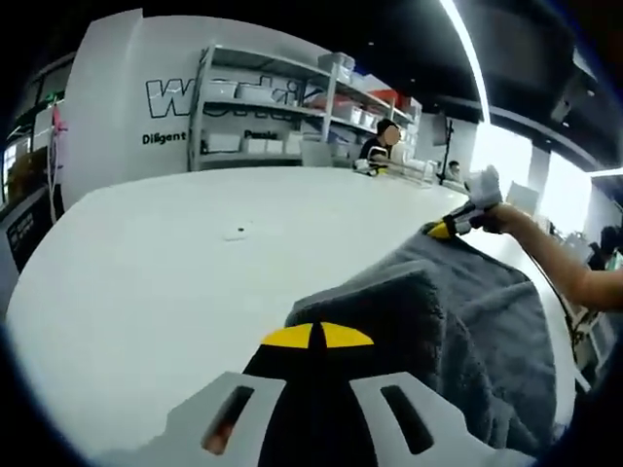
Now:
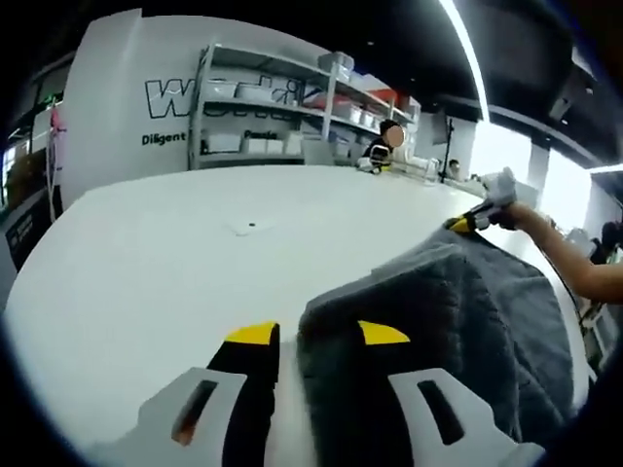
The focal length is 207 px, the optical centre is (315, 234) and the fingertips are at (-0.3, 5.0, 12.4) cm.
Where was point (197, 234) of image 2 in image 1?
[193, 238]
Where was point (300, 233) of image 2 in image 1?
[290, 238]
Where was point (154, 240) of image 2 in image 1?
[152, 244]
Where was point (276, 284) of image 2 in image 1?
[265, 288]
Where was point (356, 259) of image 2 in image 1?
[346, 262]
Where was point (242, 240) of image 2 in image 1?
[235, 244]
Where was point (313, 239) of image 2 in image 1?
[302, 244]
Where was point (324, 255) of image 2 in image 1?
[311, 260]
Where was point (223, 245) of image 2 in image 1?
[217, 249]
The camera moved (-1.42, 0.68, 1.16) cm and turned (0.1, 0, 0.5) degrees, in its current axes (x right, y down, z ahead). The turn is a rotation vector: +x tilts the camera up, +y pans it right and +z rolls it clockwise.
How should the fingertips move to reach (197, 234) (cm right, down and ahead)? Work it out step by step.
Match in image 1: (193, 238)
Lens distortion: too large to triangulate
Estimated depth: about 24.1 cm
Right of the camera: about -15.6 cm
Down from the camera: about 0.1 cm
Offset = (right, down, depth) - fingertips = (-15.6, 0.1, 24.1) - (-0.3, 5.0, 12.4) = (-15.3, -4.9, 11.7) cm
Between the fingers? no
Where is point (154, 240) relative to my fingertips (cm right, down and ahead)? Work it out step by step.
Match in image 1: (152, 244)
Lens distortion: too large to triangulate
Estimated depth: about 20.9 cm
Right of the camera: about -21.0 cm
Down from the camera: about 0.8 cm
Offset = (right, down, depth) - fingertips = (-21.0, 0.8, 20.9) - (-0.3, 5.0, 12.4) = (-20.7, -4.2, 8.5) cm
Between the fingers? no
